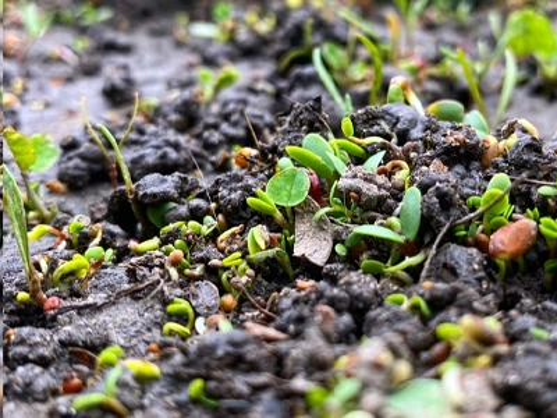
The overall length of the plant stem located at (127,180) works out to 0.8 in.
The depth of the plant stem located at (127,180) is 7.0 in.
Going straight from the tiny twig located at (465,220) to the plant stem located at (127,180) covers 2.3 in.
From the lens, the green leaf located at (507,84) is about 9.0 in away.
